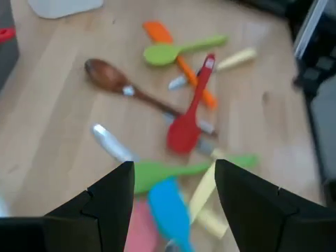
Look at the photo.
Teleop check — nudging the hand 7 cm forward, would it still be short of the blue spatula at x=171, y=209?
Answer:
yes
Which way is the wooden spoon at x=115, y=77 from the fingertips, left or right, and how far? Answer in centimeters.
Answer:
Just about 6.5 cm left.
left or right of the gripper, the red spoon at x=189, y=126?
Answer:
right
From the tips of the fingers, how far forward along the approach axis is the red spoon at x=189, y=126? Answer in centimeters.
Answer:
Estimated 20.7 cm.
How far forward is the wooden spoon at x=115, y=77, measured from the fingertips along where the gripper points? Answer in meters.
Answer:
Roughly 0.247 m.
